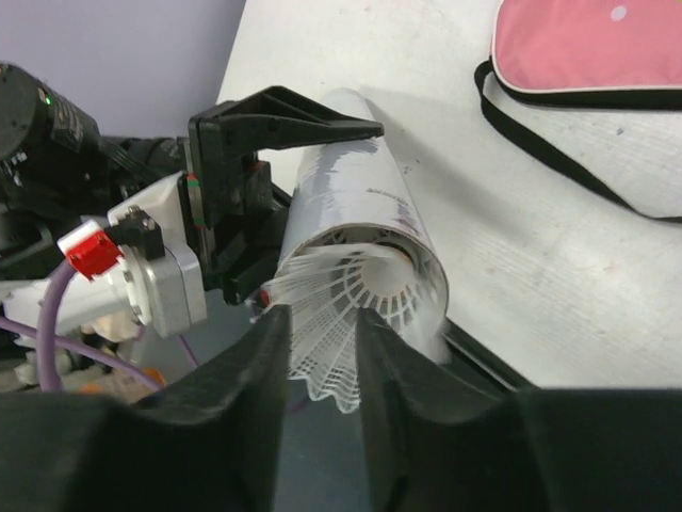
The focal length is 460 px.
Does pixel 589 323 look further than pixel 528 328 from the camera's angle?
No

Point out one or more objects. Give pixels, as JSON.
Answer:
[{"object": "shuttlecock", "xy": [353, 309]}]

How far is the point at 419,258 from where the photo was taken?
7.02 inches

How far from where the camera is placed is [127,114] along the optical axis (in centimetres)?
68.6

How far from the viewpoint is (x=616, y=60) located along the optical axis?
35.7 cm

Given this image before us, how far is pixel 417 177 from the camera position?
0.492m

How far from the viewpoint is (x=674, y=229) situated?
0.350 metres

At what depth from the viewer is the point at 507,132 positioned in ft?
1.389

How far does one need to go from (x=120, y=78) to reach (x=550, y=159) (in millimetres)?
578

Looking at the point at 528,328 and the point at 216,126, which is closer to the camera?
the point at 216,126

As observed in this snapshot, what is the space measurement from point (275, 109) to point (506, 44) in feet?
0.779

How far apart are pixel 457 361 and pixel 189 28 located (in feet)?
1.914

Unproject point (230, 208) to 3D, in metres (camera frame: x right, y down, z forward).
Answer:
(-0.068, -0.029, 0.282)

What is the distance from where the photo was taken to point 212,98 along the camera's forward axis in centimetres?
74.8

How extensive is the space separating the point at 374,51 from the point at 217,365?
498 millimetres

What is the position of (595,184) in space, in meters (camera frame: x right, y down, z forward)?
(0.209, -0.059, 0.383)

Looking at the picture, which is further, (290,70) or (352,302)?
(290,70)

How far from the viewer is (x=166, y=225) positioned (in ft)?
0.792
